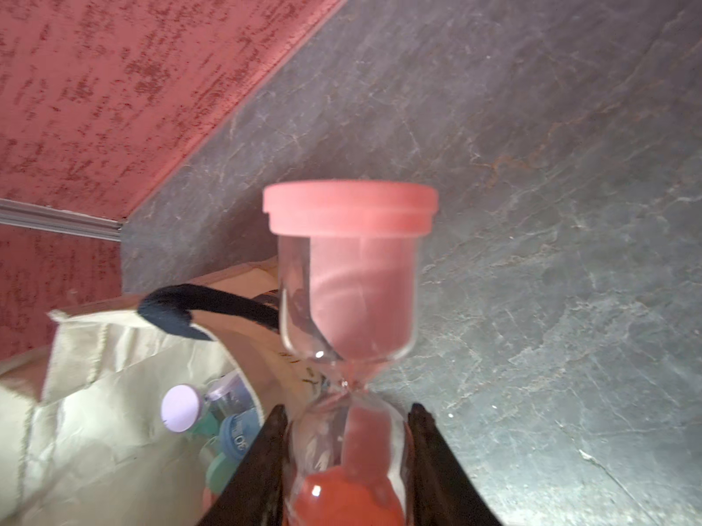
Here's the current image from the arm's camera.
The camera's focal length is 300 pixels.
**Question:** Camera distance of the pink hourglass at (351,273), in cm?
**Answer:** 7.1 centimeters from the camera.

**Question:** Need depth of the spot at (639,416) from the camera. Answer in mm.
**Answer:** About 211 millimeters.

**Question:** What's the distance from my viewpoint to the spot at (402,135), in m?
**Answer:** 0.329 meters or so.

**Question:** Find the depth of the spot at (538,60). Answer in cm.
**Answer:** It's about 26.6 centimeters away.

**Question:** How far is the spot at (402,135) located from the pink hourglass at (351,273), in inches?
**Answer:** Close to 11.7 inches.

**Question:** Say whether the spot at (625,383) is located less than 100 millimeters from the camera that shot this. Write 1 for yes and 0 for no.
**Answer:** 0

